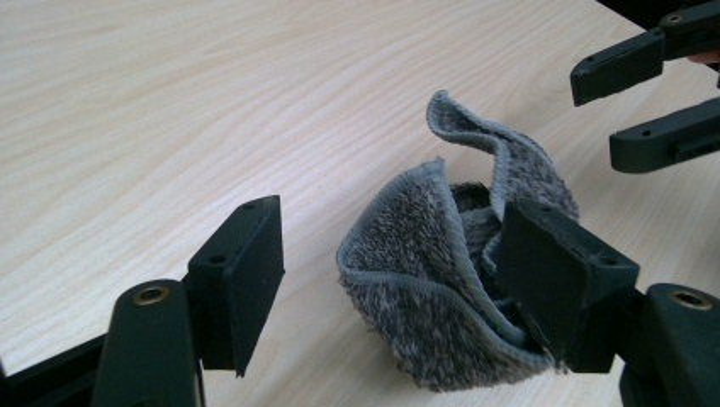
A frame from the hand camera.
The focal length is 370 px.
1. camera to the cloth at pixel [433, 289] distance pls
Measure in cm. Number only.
13.2
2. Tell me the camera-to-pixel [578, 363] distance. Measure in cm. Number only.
7.4
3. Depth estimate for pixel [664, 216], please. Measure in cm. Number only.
25.8
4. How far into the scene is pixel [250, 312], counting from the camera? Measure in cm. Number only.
8.0
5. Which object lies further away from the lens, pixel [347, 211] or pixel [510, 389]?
pixel [347, 211]
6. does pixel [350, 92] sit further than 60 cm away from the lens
no
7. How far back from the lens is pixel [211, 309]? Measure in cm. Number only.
7.2
